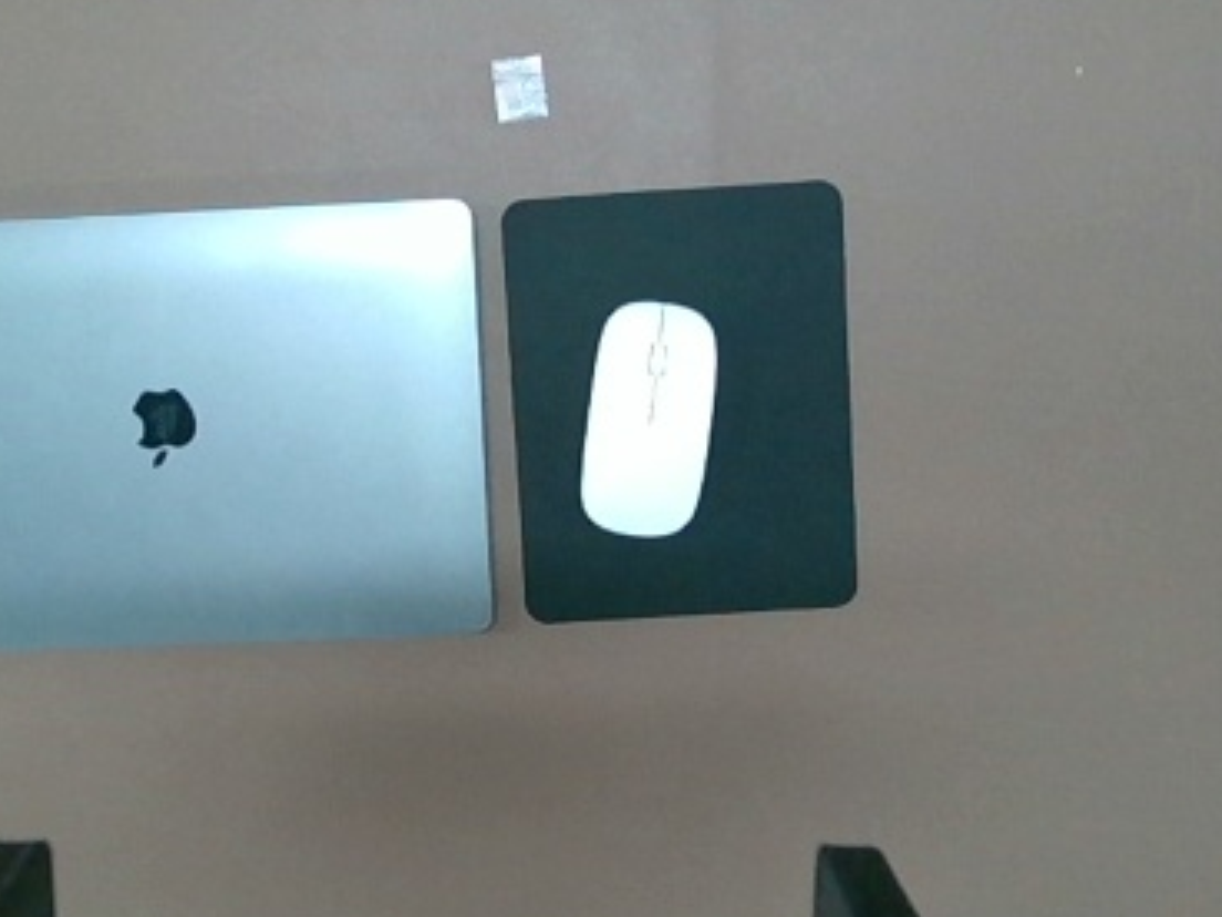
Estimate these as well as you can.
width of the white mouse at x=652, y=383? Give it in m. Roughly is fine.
Around 0.06 m across.

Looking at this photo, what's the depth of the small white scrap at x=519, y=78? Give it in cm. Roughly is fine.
It's 61 cm away.

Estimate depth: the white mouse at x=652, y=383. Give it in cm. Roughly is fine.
Around 62 cm.

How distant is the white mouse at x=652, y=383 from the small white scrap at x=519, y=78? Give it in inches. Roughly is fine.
Best guess: 6 in.

